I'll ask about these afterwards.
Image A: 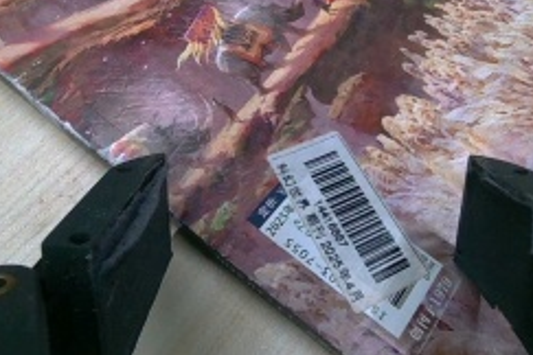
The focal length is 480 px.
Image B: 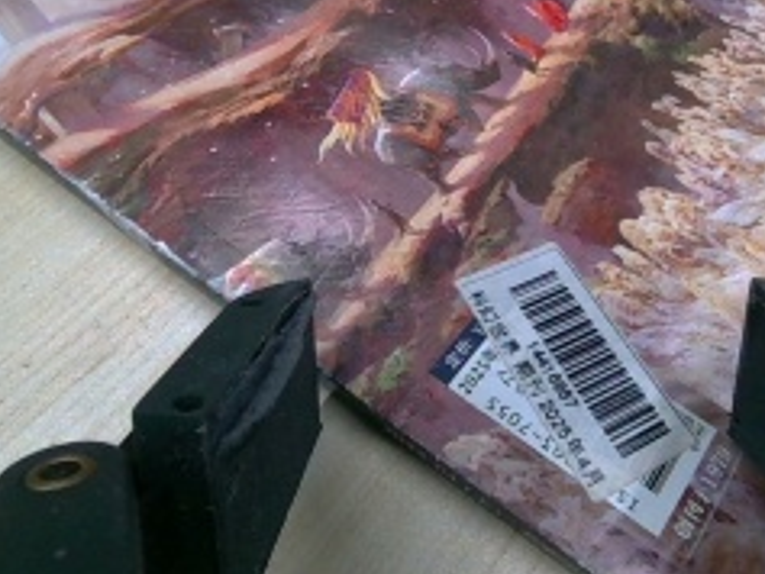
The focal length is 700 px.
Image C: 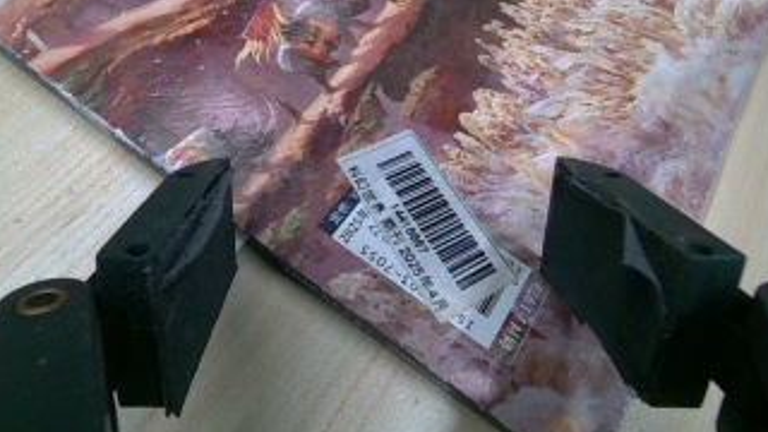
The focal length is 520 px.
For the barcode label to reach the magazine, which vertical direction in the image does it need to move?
up

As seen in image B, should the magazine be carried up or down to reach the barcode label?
down

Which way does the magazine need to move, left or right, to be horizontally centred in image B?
left

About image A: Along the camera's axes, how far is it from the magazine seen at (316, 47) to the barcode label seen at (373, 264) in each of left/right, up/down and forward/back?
right by 1 cm, then down by 6 cm, then back by 2 cm

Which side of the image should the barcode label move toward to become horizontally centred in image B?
left

